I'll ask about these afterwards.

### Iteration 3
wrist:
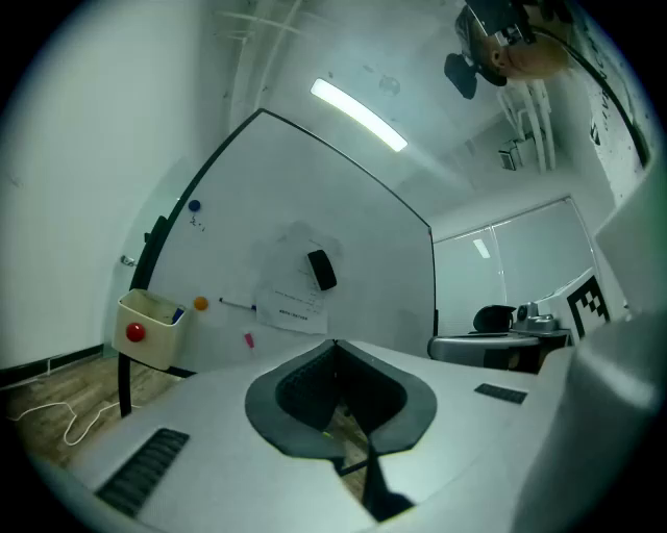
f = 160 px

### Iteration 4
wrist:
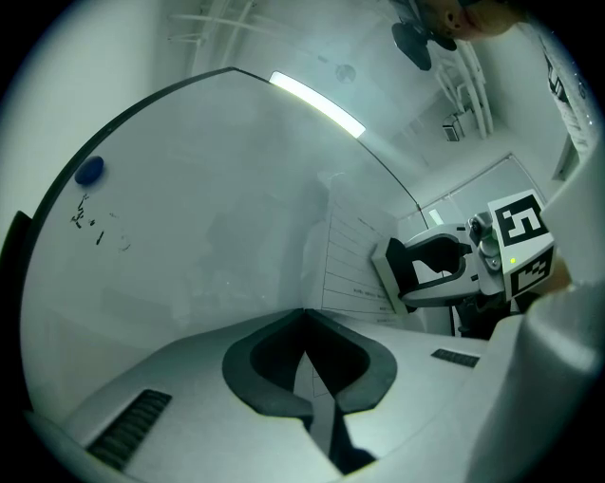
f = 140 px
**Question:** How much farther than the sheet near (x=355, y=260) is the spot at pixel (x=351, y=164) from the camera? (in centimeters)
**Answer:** 15.4cm.

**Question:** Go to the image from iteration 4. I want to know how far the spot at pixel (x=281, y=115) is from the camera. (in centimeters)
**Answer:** 23.3cm.

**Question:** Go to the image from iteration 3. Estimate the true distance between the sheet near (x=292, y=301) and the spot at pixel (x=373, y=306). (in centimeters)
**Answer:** 31.0cm.

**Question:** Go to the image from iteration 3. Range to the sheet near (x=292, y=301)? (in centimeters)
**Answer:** 40.6cm.

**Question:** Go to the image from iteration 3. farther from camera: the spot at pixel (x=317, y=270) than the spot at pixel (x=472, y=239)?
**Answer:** No.

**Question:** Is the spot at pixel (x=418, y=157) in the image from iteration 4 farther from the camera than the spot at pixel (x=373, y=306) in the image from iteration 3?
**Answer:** Yes.

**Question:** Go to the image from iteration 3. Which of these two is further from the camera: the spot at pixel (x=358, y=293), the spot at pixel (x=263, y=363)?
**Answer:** The spot at pixel (x=358, y=293).

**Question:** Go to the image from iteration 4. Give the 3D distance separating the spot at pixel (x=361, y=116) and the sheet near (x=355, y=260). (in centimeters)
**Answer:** 175.3cm.

